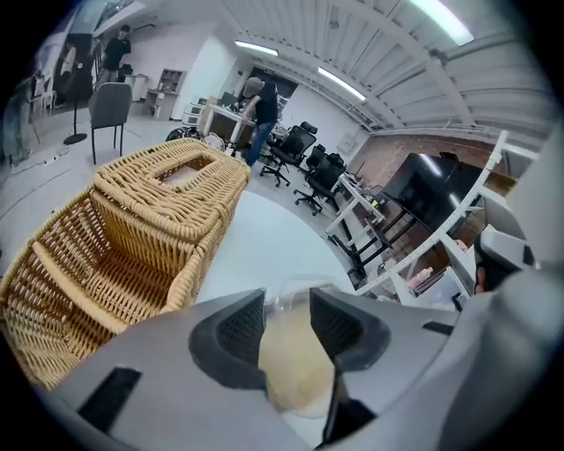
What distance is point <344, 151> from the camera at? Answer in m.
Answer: Roughly 4.05m
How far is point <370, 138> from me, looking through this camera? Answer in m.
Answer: Roughly 3.42m
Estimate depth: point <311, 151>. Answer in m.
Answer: Roughly 4.20m
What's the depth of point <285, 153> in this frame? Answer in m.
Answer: Roughly 2.27m
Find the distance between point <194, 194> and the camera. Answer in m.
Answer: Roughly 0.11m
